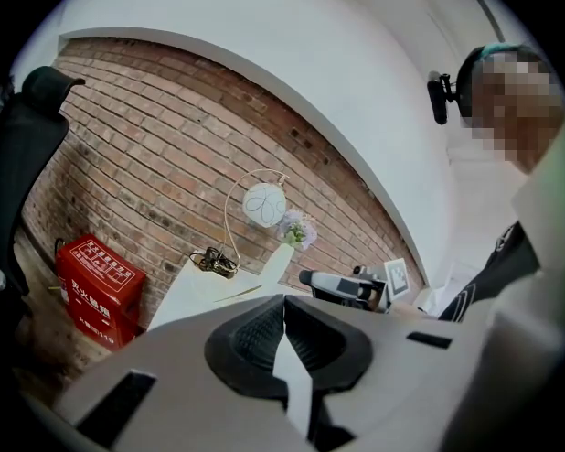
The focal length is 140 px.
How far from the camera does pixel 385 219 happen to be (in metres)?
0.85

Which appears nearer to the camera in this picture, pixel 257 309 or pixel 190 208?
pixel 257 309

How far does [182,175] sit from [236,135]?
0.832ft

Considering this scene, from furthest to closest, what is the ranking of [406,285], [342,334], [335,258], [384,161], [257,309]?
[335,258], [384,161], [406,285], [257,309], [342,334]

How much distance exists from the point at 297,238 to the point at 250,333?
1.288 feet

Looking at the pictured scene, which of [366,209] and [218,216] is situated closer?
[218,216]

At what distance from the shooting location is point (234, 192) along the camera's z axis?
51.5cm

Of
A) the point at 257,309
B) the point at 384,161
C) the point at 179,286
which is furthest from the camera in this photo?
the point at 384,161

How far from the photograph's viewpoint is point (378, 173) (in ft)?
1.82

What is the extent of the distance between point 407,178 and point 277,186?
0.84 meters

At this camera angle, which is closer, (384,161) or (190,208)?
(190,208)

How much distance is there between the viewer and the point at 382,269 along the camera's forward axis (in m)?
0.20

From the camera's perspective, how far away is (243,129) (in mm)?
469

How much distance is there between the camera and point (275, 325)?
0.10 metres

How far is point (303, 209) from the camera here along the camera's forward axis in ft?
2.06

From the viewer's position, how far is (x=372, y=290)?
0.632 ft

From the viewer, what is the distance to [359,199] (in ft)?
2.39

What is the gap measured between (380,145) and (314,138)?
0.33 meters

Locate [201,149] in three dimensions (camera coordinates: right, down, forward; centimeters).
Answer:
(-30.4, -28.7, 43.8)

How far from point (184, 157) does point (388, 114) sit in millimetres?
989

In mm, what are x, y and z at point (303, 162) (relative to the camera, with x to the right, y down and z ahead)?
(90, -282, 575)

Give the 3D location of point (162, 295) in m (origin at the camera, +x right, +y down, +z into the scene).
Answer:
(-0.565, 0.324, 0.489)

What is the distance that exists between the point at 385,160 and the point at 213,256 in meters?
0.87
